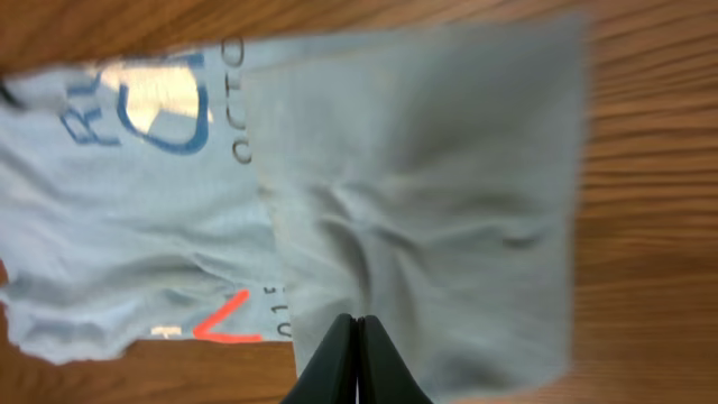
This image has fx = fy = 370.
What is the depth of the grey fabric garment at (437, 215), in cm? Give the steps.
Physical span ≈ 16.0 cm
Edge pixels: (275, 233), (573, 201)
Span in pixels = √((573 − 275)² + (233 − 201)²) = 300 px
Depth = focal length × physical span / span in pixels = 370 × 16.0 / 300 = 19.7 cm
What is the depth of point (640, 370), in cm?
18.6
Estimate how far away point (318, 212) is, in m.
0.208
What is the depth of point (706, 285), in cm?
16.7
